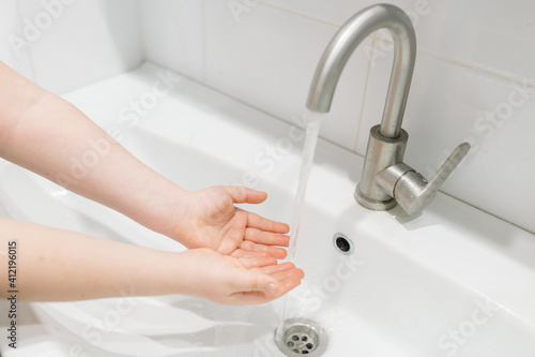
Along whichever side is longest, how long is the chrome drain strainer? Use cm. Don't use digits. Seven centimetres.
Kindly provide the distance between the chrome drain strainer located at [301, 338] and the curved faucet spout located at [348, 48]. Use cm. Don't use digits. Forty centimetres.
